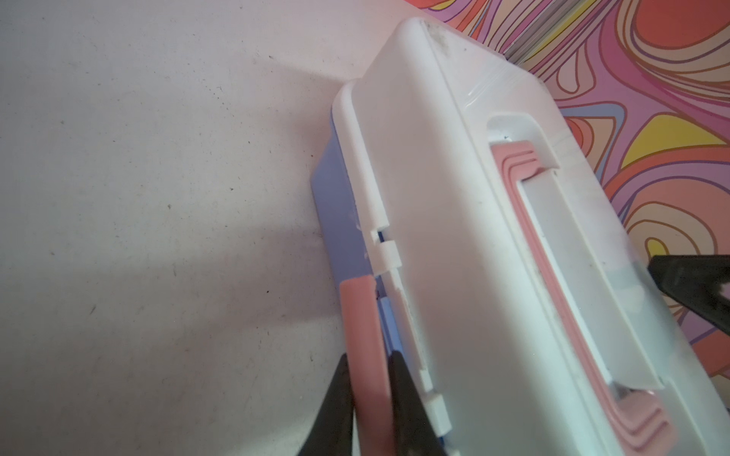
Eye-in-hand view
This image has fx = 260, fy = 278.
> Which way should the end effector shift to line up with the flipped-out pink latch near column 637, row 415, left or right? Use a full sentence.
With respect to the fingers, the flipped-out pink latch near column 637, row 415 is located on the right.
